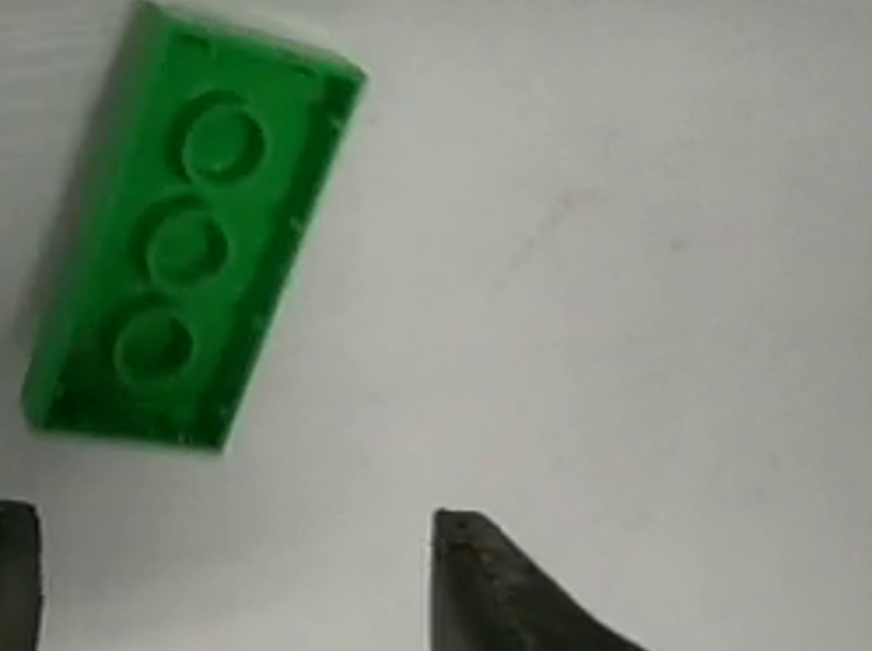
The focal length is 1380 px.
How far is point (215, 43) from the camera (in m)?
0.183
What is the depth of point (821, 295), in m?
0.267
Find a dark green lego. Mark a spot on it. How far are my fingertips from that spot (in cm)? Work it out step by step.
Where the fingertips would meet: at (229, 539), depth ≈ 14.9 cm
Dark green lego: at (229, 117), depth ≈ 19.1 cm
Ahead = object depth - fingertip depth = 19.1 - 14.9 = 4.2 cm
Right of the fingertips ≈ -0.1 cm
Down from the fingertips ≈ -5.4 cm
Straight-line distance = sqrt(ahead^2 + right^2 + down^2) = sqrt(4.2^2 + (-0.1)^2 + (-5.4)^2) = 6.8 cm
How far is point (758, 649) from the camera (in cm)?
31.9
